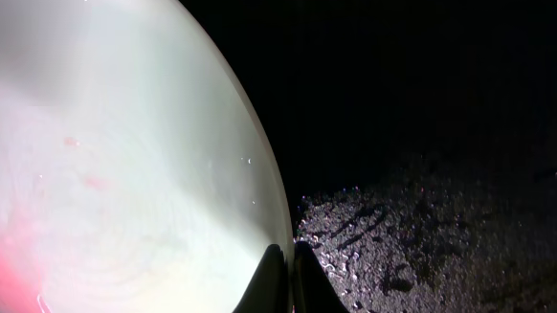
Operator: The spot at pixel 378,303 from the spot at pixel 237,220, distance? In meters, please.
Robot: 0.065 m
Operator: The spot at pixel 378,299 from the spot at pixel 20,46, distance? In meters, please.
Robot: 0.171 m
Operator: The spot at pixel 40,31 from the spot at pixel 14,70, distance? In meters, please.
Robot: 0.021 m
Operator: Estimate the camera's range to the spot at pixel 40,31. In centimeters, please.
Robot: 11.6 cm
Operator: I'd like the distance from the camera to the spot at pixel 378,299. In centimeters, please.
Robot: 12.2 cm
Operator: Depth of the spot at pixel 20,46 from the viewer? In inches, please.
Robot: 4.7 in
